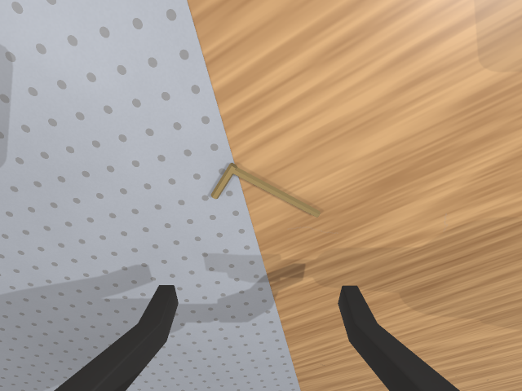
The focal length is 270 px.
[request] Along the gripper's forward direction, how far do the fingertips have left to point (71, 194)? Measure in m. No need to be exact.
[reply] Approximately 0.02 m
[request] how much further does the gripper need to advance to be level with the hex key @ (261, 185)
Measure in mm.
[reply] Approximately 16 mm
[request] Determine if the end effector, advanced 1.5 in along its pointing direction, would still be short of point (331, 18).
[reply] No
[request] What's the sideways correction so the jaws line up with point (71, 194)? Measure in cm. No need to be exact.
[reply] Left 7 cm
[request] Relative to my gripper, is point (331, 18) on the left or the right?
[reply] Right
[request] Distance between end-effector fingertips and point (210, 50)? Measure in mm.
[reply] Approximately 89 mm
